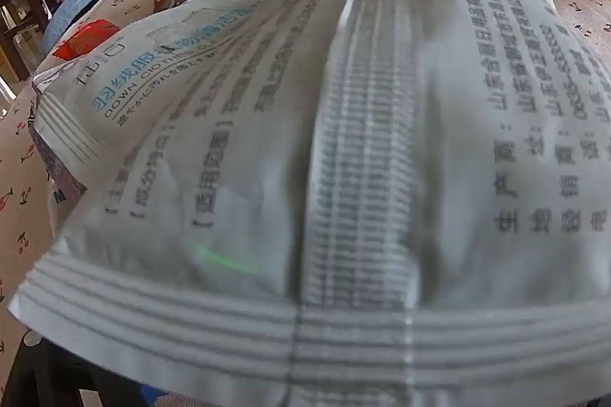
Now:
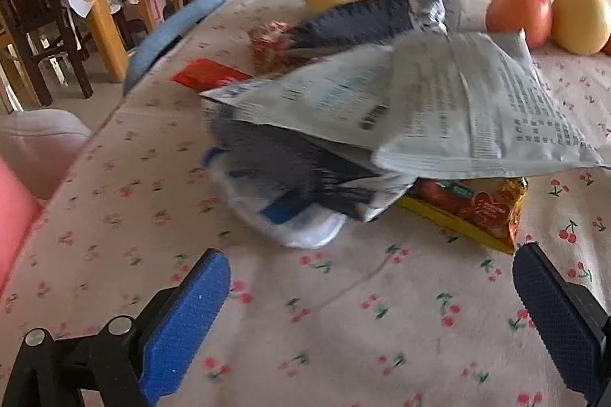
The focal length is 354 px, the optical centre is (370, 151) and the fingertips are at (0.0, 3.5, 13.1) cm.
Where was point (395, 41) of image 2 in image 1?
out of view
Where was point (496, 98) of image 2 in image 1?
[435, 50]
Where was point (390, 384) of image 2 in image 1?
out of view
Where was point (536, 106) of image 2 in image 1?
[563, 64]
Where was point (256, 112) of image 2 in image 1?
[48, 109]
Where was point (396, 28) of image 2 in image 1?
out of view
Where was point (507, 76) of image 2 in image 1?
out of view
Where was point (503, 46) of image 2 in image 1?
out of view
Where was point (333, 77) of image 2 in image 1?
[165, 32]
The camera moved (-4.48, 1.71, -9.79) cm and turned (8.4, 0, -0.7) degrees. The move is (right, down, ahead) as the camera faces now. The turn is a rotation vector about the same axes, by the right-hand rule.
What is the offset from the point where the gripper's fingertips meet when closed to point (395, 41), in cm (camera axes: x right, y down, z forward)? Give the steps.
Same point in image 1: out of view, so can't triangulate
Depth: about 23.4 cm
Right of the camera: about 1.7 cm
Down from the camera: about -7.6 cm
Offset = (right, down, depth) - fingertips = (1.7, -7.6, 23.4) - (0.0, 3.5, 13.1) = (1.7, -11.1, 10.3) cm
If I closed now, would that point be between the fingertips? no
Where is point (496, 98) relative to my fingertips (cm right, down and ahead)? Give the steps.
Same point in image 1: (435, 50)
Lens distortion: too large to triangulate
Depth: about 14.0 cm
Right of the camera: about 5.3 cm
Down from the camera: about -2.2 cm
Offset = (right, down, depth) - fingertips = (5.3, -2.2, 14.0) - (0.0, 3.5, 13.1) = (5.3, -5.7, 0.9) cm
If I closed now, would that point be between the fingertips? no
